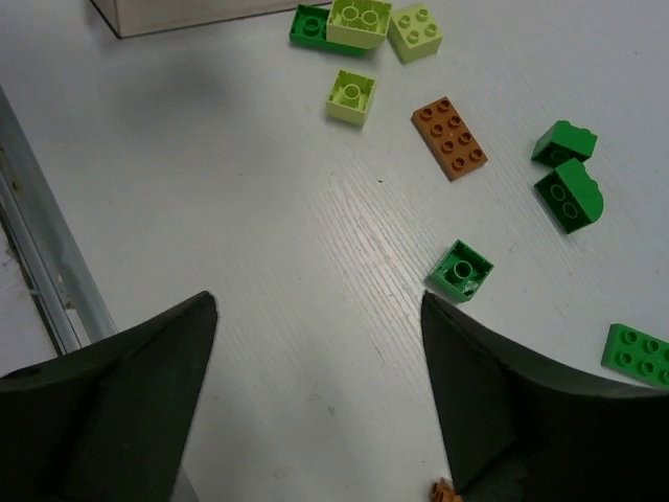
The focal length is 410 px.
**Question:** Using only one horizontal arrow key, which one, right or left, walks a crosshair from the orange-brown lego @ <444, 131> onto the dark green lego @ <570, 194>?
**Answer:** Right

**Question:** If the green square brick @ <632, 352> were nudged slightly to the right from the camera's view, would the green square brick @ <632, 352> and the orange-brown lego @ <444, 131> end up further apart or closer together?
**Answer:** Further apart

